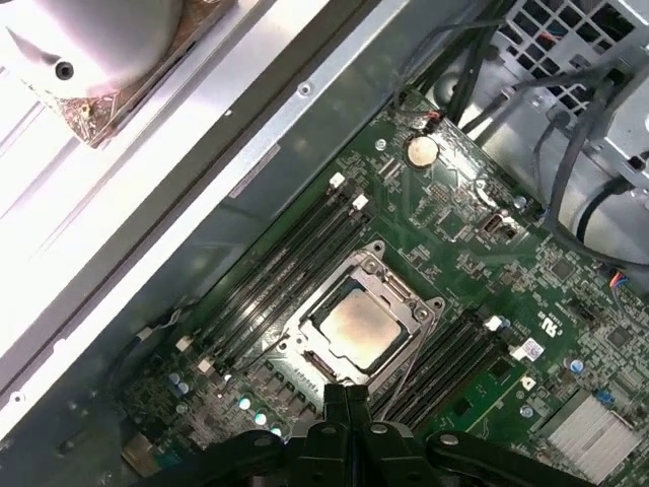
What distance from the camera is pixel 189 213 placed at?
12.9 centimetres

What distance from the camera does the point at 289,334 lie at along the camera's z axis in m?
0.275

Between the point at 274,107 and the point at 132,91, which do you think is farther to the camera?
the point at 132,91

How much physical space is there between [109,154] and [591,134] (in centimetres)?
31.8

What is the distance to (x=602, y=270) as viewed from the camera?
0.874 ft

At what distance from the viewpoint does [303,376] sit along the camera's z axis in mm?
275

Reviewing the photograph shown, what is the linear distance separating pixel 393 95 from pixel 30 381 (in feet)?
0.754

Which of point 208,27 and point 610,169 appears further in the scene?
point 208,27

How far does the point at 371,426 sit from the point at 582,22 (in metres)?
0.234

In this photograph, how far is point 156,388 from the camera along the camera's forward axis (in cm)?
28.1

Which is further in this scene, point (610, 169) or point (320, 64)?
point (610, 169)

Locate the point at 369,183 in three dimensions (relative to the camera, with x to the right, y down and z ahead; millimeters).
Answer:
(32, -44, 274)

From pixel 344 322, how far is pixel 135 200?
0.184 m

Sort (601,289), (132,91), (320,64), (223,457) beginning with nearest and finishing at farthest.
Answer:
(223,457) < (320,64) < (601,289) < (132,91)

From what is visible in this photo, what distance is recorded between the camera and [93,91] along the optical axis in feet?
0.966

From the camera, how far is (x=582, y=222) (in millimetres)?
270

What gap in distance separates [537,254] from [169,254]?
0.239 meters

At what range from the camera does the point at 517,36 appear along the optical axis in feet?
0.839

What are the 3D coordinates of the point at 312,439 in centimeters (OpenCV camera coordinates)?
(-0.2, 5.1, 10.6)

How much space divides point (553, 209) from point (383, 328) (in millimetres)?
127

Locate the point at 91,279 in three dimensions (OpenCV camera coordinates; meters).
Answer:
(-0.075, 0.010, 0.129)

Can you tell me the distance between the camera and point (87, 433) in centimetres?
21.2

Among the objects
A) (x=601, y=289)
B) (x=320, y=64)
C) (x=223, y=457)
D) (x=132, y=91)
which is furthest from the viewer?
(x=132, y=91)
